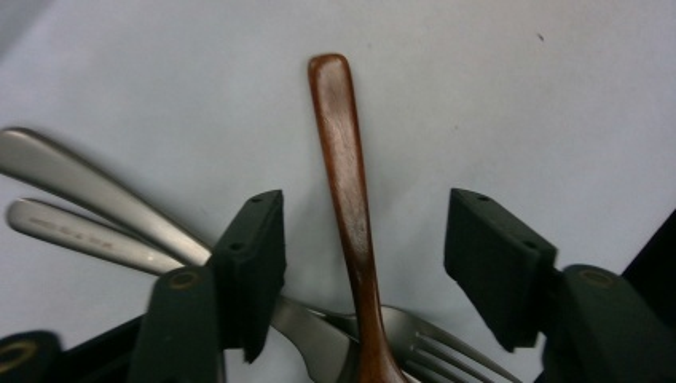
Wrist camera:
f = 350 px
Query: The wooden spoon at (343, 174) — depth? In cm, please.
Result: 13.1
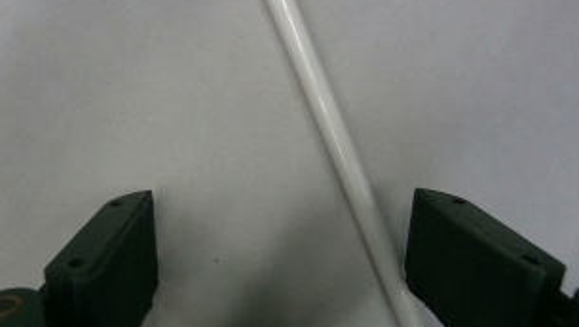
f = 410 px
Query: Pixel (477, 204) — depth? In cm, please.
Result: 11.6
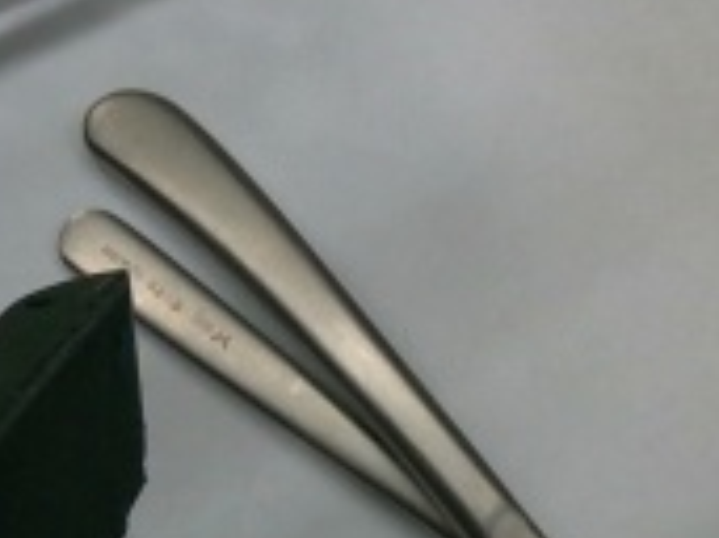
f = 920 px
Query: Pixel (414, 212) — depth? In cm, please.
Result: 18.1
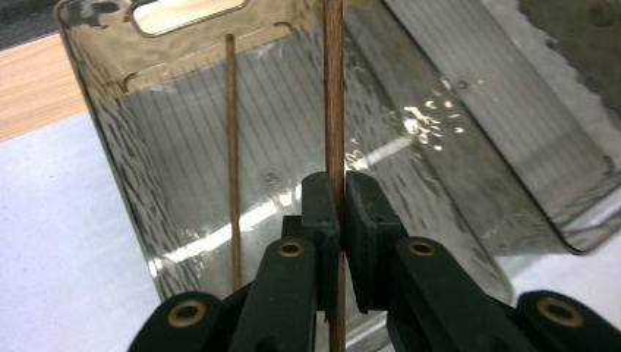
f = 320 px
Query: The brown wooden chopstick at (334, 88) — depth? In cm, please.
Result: 9.0
